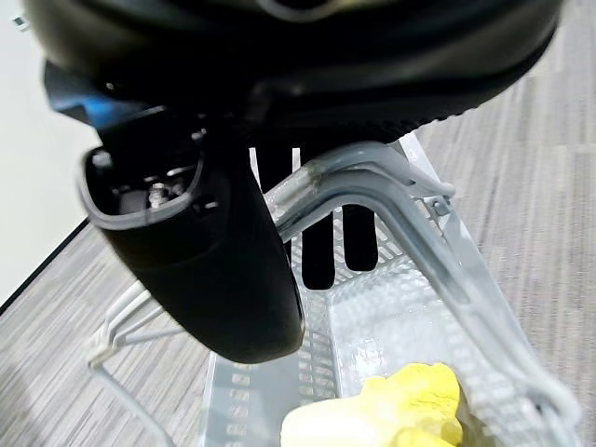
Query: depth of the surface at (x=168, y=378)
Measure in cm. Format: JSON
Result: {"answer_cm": 91.8}
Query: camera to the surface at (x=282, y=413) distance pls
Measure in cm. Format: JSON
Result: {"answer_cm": 27.6}
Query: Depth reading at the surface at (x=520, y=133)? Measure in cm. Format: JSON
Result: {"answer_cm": 86.0}
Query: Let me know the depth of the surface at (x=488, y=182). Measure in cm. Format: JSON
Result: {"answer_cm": 80.7}
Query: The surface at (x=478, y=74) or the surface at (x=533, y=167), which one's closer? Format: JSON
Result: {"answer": "surface at (x=478, y=74)"}
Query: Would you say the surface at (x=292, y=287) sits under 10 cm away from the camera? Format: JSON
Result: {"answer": true}
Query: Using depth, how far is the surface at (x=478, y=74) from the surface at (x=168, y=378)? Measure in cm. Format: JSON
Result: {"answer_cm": 110.2}
